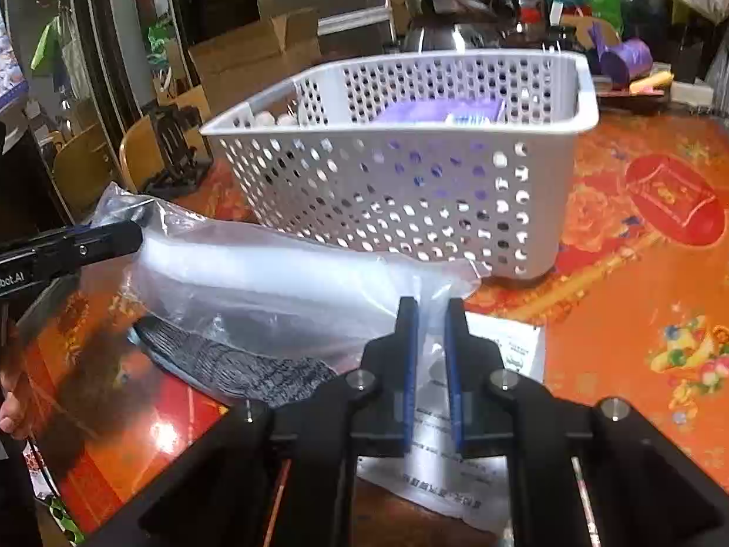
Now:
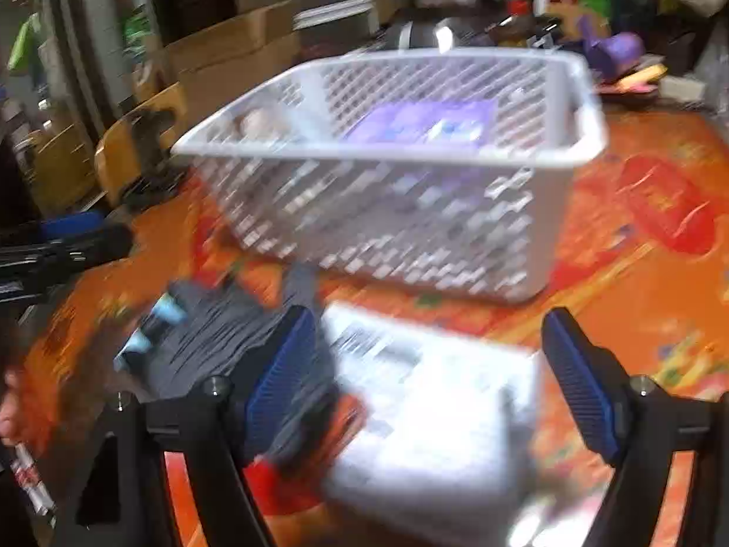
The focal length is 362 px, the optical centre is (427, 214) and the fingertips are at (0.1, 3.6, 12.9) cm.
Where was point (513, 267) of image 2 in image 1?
[519, 243]
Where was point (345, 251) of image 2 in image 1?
[362, 229]
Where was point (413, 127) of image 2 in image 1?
[429, 118]
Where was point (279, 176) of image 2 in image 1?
[295, 159]
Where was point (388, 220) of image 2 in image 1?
[400, 197]
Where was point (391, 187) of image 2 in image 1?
[402, 164]
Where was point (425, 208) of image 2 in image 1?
[434, 185]
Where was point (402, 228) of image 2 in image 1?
[413, 205]
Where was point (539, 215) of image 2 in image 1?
[541, 189]
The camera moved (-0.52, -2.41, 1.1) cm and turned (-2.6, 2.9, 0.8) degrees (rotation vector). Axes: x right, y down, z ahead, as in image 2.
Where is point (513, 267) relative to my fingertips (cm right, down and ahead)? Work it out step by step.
In image 1: (519, 243)
Lens distortion: small
Corrected for the turn = (519, 243) rotated by (2.6, -2.9, -0.8) degrees = (500, 225)
Parallax in y = 225 - 267 = -42 px
Pixels from centre = 225 - 214 = 11 px
Depth = (focal length * move down - pixels from centre * move ahead) / parallax = (362 * (-2.41) - 11 * 1.1) / (-42) = (-872.42 - 12.1) / (-42) = -884.52 / (-42) = 21.1 cm
Right of the camera: about 5.1 cm
Down from the camera: about 3.2 cm
From the fingertips = (right, down, depth) - fingertips = (5.1, 3.2, 21.1) - (0.1, 3.6, 12.9) = (5.0, -0.4, 8.2) cm
Between the fingers? no
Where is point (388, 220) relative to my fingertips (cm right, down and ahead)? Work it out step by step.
In image 1: (400, 197)
Lens distortion: small
Corrected for the turn = (400, 197) rotated by (2.6, -2.9, -0.8) degrees = (381, 181)
Parallax in y = 181 - 220 = -39 px
Pixels from centre = 181 - 214 = -33 px
Depth = (focal length * move down - pixels from centre * move ahead) / parallax = (362 * (-2.41) - (-33) * 1.1) / (-39) = (-872.42 - (-36.3)) / (-39) = -836.12 / (-39) = 21.4 cm
Right of the camera = (x - centre x) * depth / focal length = (388 - 427) * 21.4 / 362 = -2.3 cm
Down from the camera = (y - centre y) * depth / focal length = (220 - 214) * 21.4 / 362 = 0.4 cm
From the fingertips = (right, down, depth) - fingertips = (-2.3, 0.4, 21.4) - (0.1, 3.6, 12.9) = (-2.4, -3.2, 8.5) cm
Between the fingers? no
